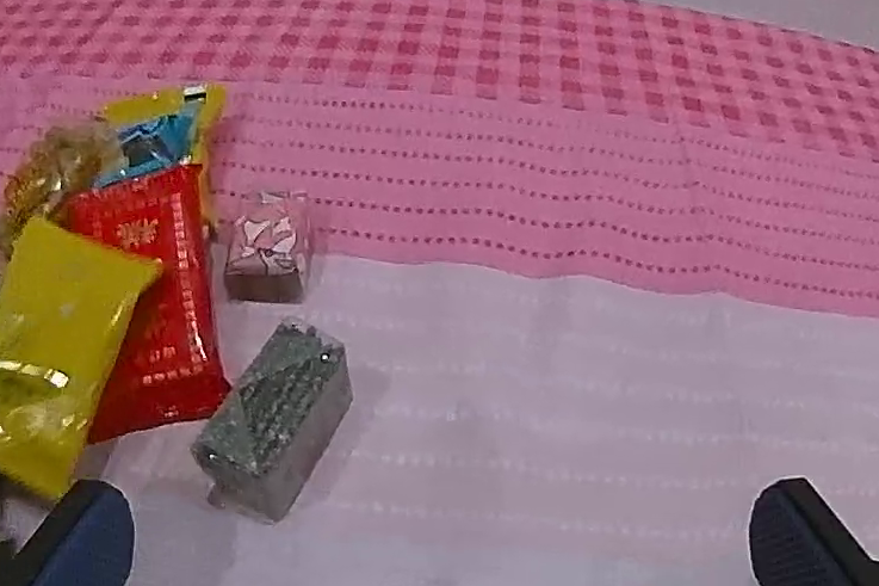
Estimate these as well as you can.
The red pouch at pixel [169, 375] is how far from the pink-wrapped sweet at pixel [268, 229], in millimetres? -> ~78 mm
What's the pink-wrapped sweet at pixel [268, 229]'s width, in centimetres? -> ~3.5 cm
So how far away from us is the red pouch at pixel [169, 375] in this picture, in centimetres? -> ~26.1 cm
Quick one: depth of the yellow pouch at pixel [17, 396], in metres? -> ~0.233 m
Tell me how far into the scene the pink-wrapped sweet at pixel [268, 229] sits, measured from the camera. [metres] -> ~0.306 m
